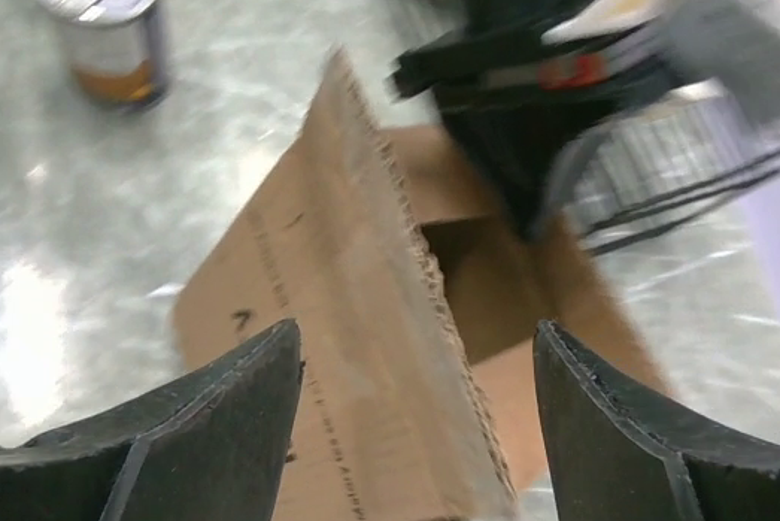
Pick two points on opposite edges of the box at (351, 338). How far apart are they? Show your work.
Physical size ≈ 19.6 cm
Edge pixels: (222, 240), (535, 478)
Size in pixels = √((535 - 222)² + (478 - 240)²) = 393 px
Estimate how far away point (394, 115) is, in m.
0.541
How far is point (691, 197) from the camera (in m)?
0.630
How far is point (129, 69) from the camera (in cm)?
41.1
